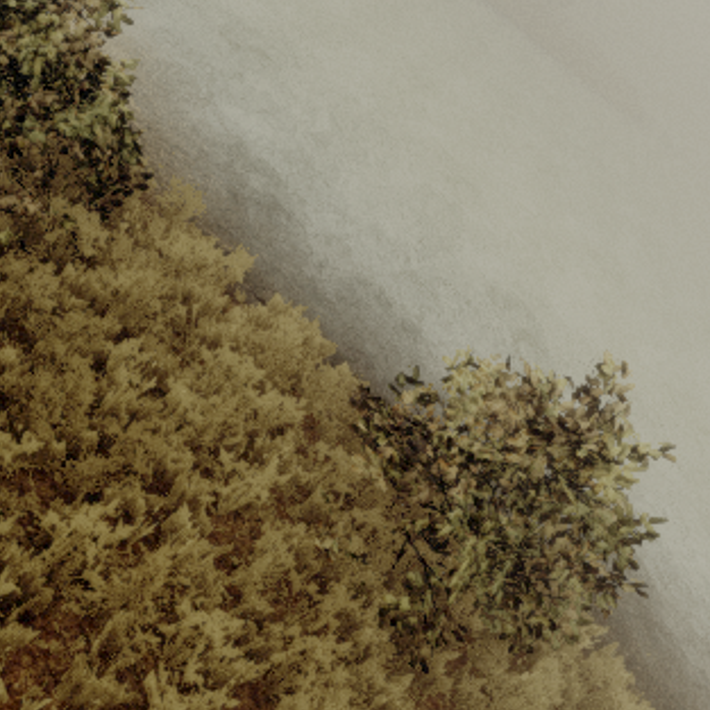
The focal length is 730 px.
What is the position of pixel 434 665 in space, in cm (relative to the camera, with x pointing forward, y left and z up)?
(576, -65, -252)

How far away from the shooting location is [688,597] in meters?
9.71

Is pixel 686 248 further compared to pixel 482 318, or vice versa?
pixel 686 248

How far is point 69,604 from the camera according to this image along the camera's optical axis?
4.27 metres

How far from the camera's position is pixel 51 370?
18.2ft

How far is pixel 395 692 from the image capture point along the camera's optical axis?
5275 mm

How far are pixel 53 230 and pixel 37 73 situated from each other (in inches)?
61.2

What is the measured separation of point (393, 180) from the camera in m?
13.8

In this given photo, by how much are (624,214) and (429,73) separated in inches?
368

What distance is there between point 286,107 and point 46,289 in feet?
26.3

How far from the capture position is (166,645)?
15.1ft

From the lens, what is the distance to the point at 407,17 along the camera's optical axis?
2515 cm

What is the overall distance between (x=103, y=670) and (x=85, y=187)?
13.9ft

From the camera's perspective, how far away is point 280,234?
377 inches

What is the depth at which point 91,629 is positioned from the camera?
4621 millimetres

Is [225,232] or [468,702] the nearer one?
[468,702]

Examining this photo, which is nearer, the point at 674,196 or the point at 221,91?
the point at 221,91

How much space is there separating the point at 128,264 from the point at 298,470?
2.44 metres

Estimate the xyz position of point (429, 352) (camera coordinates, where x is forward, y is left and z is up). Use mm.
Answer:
(9914, -1034, 18)

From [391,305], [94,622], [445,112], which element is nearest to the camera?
[94,622]

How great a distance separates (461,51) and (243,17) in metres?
14.6

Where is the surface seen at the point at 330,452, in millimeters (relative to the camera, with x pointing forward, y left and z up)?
(6439, 216, -877)

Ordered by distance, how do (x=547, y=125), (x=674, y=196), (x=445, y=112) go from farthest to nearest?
(x=674, y=196) → (x=547, y=125) → (x=445, y=112)
